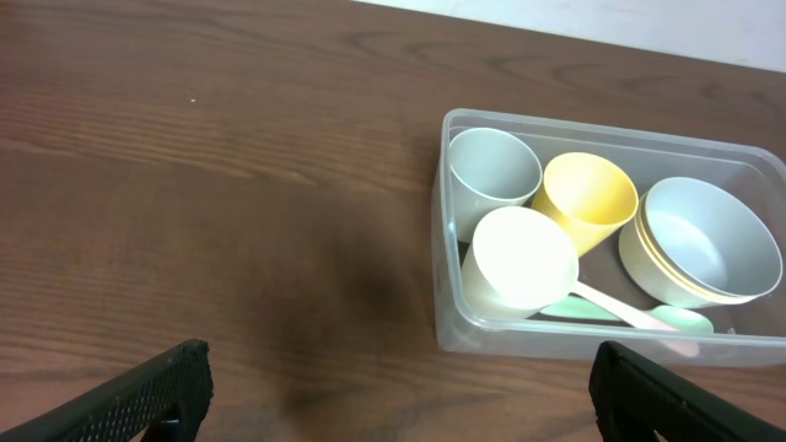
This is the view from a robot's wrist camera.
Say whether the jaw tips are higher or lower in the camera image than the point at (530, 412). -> Higher
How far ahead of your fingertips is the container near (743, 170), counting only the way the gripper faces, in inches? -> 11 inches
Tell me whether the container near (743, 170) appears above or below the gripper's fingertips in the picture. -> Above
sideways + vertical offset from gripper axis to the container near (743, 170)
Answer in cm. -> Right 32 centimeters; down 4 centimeters
